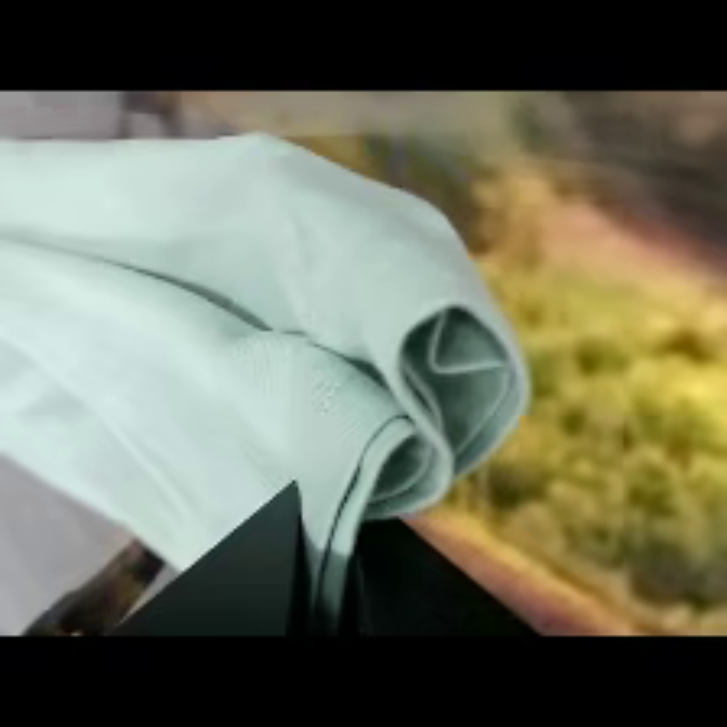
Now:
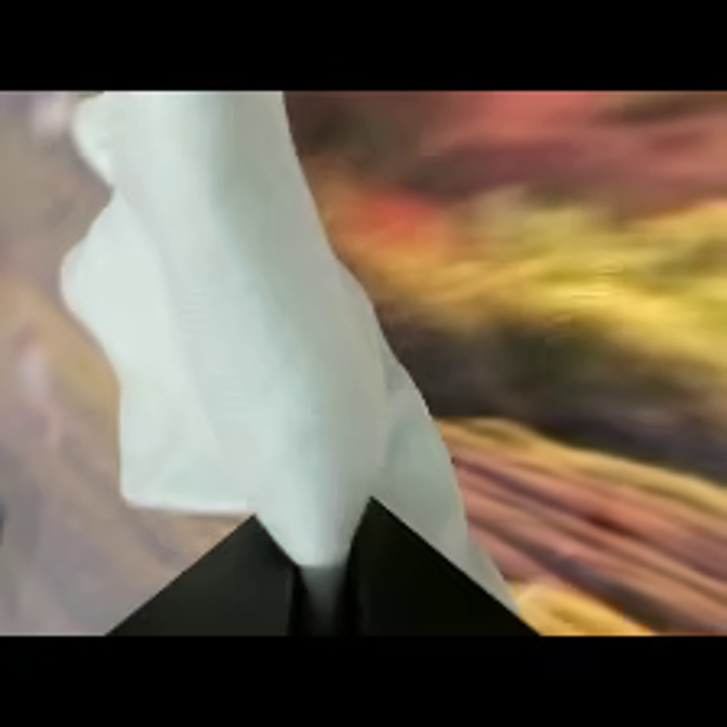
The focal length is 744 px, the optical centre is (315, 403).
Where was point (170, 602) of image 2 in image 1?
on the gripper
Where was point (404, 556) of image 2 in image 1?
on the gripper
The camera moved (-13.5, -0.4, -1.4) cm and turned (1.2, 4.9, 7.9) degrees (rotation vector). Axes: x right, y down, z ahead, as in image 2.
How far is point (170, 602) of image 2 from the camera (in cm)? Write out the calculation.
Same point in image 1: it moves with the camera, so can't triangulate
Depth ≈ 13.1 cm
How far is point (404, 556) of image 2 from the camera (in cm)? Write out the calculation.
Same point in image 1: it moves with the camera, so can't triangulate
Depth ≈ 14.9 cm
